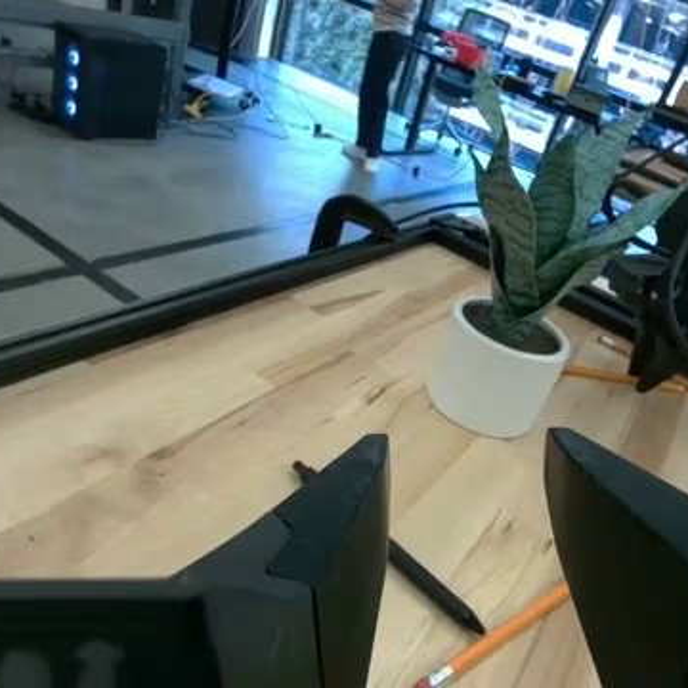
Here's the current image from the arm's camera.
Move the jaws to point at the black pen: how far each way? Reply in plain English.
Before approaching the black pen, the arm must first move 0.9 cm to the left and 17.2 cm down.
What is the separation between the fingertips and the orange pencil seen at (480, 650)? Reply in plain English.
The straight-line distance between the gripper tips and the orange pencil seen at (480, 650) is 24.0 cm.
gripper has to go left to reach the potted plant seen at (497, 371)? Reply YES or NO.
NO
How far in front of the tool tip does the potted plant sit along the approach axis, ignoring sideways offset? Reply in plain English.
Looking down the gripper's axis, the fingertips are behind the potted plant by 32.2 cm.
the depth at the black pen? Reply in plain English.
The camera is separated from the black pen by 33.7 cm.
